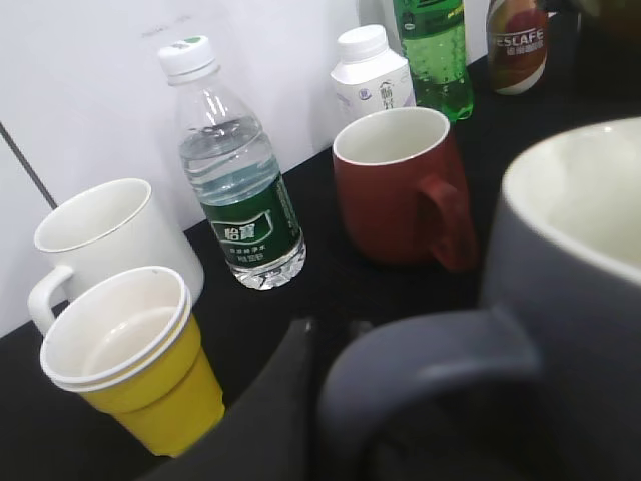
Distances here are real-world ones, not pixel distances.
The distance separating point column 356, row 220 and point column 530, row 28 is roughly thirty-one centimetres.
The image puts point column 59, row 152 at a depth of thirty-six centimetres.
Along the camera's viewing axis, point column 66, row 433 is twenty-eight centimetres out.
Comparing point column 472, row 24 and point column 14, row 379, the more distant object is point column 472, row 24.
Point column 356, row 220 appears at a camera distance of thirty-two centimetres.
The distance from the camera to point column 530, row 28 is forty-eight centimetres.
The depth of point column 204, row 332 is thirty-two centimetres.
